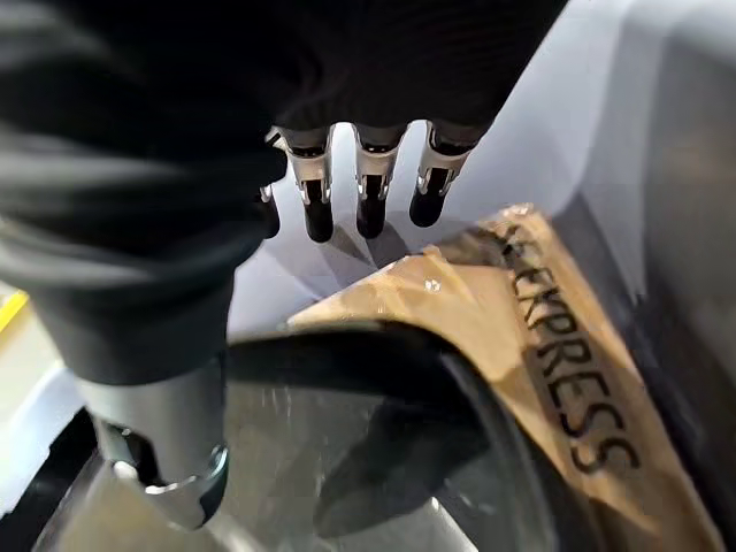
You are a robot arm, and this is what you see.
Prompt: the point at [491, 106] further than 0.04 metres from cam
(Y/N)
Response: Y.

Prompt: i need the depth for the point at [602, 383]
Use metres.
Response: 0.101 metres.

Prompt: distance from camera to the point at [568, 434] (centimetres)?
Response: 10.0 centimetres.

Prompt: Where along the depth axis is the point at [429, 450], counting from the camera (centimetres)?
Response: 12.6 centimetres.

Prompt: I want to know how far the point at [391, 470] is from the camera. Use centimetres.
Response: 12.9 centimetres.

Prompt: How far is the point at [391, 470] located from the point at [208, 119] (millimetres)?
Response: 123 millimetres.

